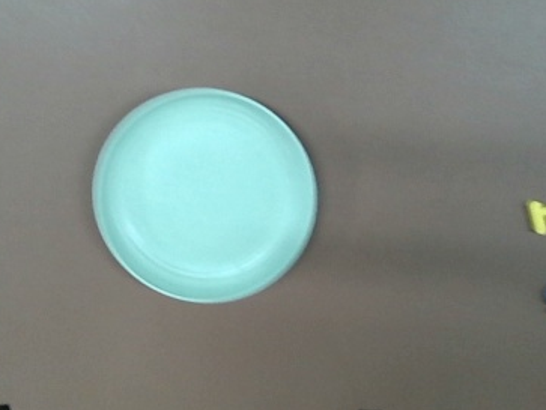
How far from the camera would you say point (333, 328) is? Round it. 59 centimeters
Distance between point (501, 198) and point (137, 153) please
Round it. 34 centimeters
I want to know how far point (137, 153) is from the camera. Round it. 53 centimeters
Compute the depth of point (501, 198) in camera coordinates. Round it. 57 centimeters
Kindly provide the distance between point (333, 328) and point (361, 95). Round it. 23 centimeters
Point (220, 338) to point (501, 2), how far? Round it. 40 centimeters
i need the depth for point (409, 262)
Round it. 58 centimeters
